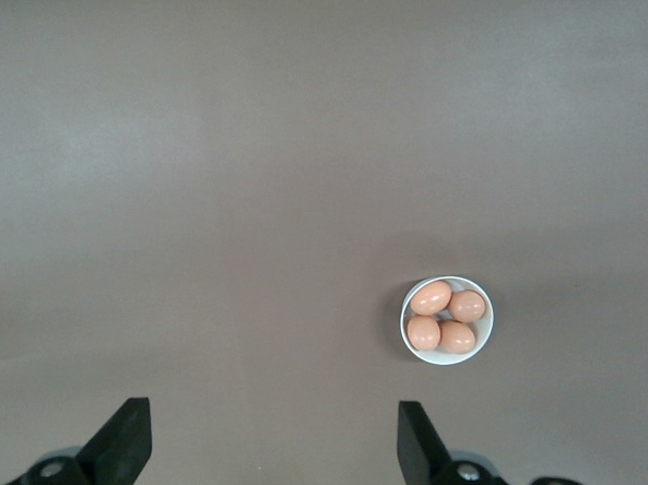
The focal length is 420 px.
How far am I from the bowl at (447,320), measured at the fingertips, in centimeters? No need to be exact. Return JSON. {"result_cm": 44}
